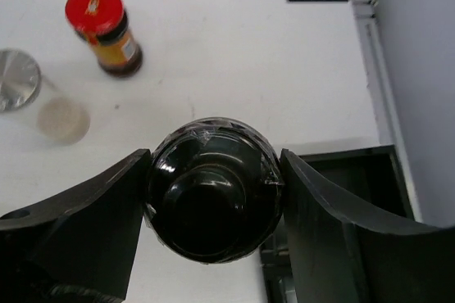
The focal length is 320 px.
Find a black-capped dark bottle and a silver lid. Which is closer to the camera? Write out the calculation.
Black-capped dark bottle: at (213, 202), depth ≈ 10.9 cm
Silver lid: at (16, 94), depth ≈ 31.6 cm
Comparison: 10.9 < 31.6
Answer: black-capped dark bottle
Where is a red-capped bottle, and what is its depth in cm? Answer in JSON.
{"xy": [106, 31], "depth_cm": 36.9}
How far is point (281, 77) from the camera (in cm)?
50.2
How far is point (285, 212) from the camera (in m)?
0.13
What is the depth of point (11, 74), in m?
0.32
